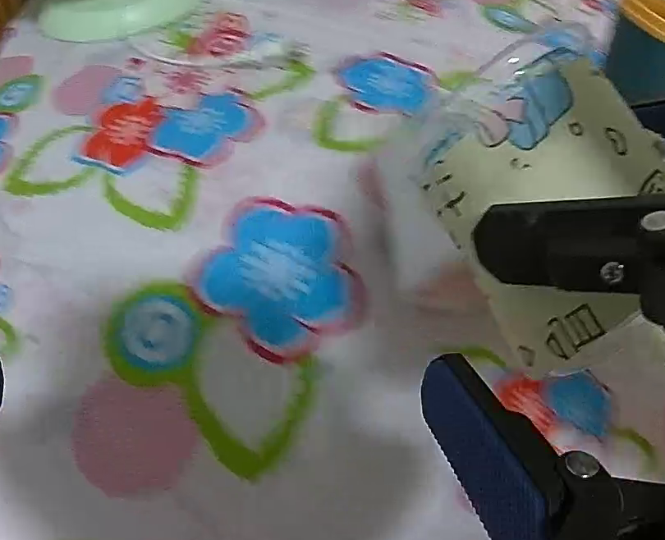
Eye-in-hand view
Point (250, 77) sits 343 mm from the camera.
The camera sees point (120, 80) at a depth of 334 mm.
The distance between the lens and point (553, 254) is 102 mm.
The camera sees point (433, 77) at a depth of 356 mm.
